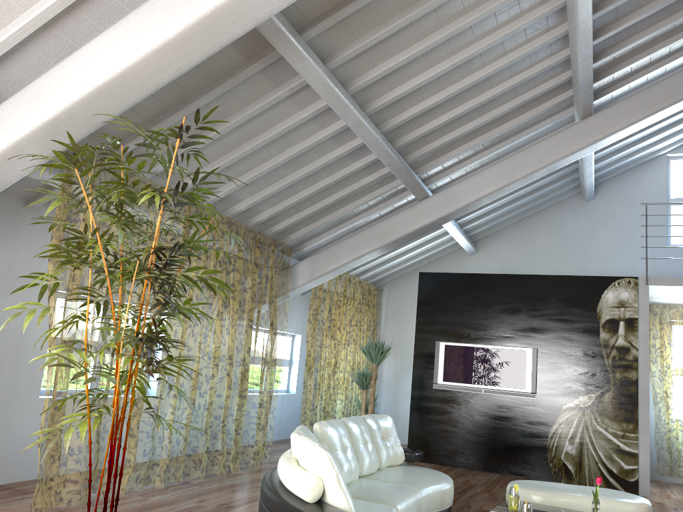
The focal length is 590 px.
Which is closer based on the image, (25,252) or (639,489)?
(25,252)

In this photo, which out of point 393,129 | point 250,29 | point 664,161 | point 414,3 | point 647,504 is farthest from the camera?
point 664,161

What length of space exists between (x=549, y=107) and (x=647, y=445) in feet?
13.6

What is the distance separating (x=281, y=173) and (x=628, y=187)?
6.08 meters

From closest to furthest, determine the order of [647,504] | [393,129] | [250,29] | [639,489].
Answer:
[250,29], [647,504], [393,129], [639,489]

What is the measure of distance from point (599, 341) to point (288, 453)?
529 centimetres

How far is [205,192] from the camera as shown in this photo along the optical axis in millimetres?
3305

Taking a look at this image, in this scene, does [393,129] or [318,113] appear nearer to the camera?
[318,113]

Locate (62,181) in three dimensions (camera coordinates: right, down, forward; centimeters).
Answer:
(-152, -41, 321)

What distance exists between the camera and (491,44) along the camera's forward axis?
5.02 metres

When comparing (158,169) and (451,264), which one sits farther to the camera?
(451,264)

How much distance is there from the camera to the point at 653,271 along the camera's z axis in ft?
29.1

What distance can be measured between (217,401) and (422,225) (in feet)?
16.8

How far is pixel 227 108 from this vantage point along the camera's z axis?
15.5ft

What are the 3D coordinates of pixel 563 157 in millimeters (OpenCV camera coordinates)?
(2444, -1088, 6498)

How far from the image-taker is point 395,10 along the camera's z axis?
14.2 feet

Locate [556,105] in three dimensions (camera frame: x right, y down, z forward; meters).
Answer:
(2.34, -1.64, 6.44)

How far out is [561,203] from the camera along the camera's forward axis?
959 cm

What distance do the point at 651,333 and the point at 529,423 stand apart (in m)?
7.38

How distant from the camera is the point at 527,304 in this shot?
7860 mm

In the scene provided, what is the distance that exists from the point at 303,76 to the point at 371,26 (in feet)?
2.19

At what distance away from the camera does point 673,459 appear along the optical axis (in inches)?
493

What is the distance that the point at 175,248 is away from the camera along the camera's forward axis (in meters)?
3.31
